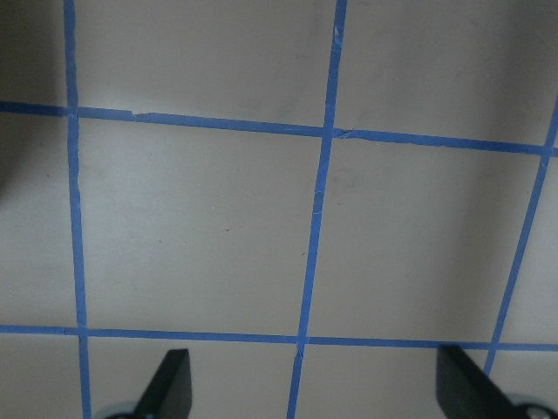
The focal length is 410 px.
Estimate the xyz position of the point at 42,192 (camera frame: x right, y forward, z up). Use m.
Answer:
(-0.246, 0.417, 0.018)

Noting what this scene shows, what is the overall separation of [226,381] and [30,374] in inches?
9.08

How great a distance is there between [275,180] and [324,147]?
0.204 feet

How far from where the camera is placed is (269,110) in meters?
0.412

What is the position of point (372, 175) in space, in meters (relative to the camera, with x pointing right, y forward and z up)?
(0.099, 0.439, 0.036)

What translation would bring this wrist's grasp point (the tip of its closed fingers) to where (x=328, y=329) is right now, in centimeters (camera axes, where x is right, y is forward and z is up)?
(4.5, 32.8, -8.7)

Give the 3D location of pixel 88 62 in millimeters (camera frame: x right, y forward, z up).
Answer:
(-184, 386, 140)

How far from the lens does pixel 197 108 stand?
1.331 ft

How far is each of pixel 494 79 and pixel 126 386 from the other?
541 mm

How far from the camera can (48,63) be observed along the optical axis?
15.10 inches

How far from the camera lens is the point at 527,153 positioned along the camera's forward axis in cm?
44.4

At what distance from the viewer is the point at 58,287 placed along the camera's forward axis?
0.448 meters

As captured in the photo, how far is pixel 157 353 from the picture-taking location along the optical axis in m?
0.480

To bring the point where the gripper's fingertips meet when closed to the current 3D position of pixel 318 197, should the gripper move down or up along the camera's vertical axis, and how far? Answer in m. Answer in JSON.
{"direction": "up", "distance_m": 0.070}

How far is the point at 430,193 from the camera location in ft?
1.473

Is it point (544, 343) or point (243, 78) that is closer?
point (243, 78)

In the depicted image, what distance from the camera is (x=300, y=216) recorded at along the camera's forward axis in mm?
446

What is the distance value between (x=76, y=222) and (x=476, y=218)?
1.444ft

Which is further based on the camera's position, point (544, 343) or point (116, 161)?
point (544, 343)

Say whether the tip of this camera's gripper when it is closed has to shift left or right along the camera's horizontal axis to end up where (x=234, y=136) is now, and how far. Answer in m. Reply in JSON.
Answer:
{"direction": "left", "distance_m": 0.059}

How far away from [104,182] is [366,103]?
282mm

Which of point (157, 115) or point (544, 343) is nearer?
point (157, 115)

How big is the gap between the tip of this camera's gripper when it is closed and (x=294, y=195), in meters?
0.288

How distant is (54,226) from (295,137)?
0.270 metres

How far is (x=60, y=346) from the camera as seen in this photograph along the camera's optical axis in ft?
1.536
